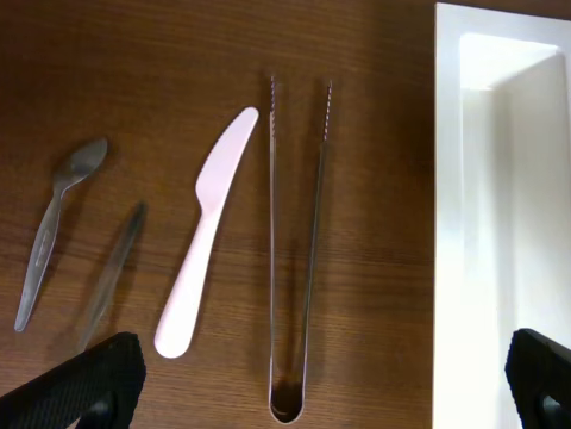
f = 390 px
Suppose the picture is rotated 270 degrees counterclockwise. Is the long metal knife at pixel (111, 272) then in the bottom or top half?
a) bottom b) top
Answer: b) top
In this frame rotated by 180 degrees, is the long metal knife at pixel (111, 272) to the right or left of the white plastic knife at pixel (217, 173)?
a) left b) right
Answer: b) right
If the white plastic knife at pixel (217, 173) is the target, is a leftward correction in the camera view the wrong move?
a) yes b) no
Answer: b) no
